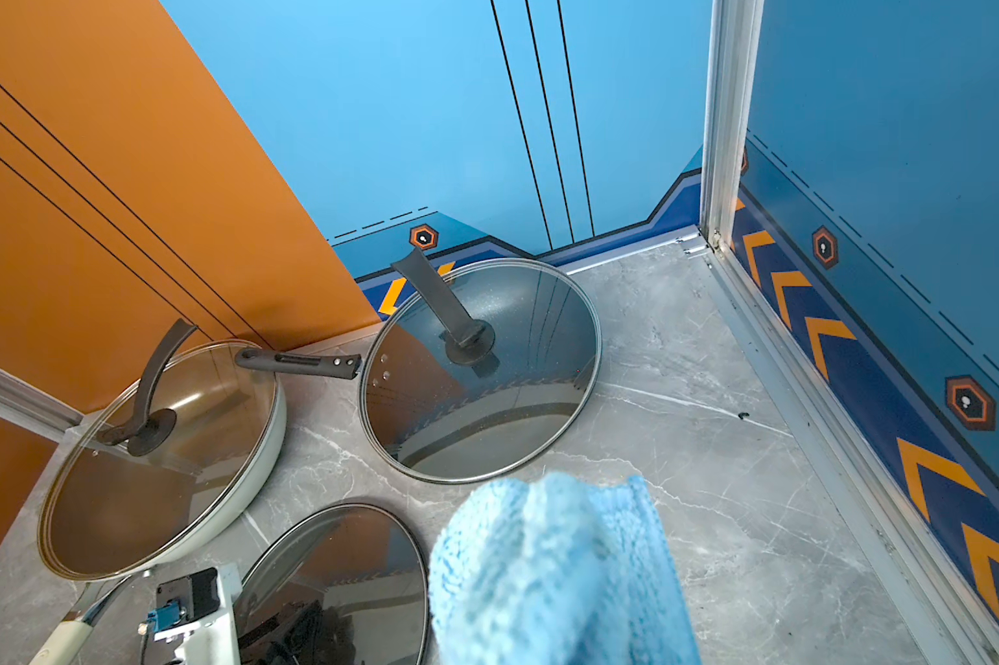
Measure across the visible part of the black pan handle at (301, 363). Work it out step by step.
Real size ≈ 16.7 cm
Endpoints: (236, 359), (359, 367)
Apparent size = √((359 - 236)² + (367 - 359)²) = 123 px
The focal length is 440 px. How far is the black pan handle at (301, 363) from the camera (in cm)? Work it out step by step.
Distance = focal length · real size / apparent size = 440 · 16.7 / 123 = 59.7 cm
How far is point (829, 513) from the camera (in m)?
0.43
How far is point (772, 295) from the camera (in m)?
0.64
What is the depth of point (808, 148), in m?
0.48
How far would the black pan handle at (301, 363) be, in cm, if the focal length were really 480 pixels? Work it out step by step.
Distance = focal length · real size / apparent size = 480 · 16.7 / 123 = 65.2 cm
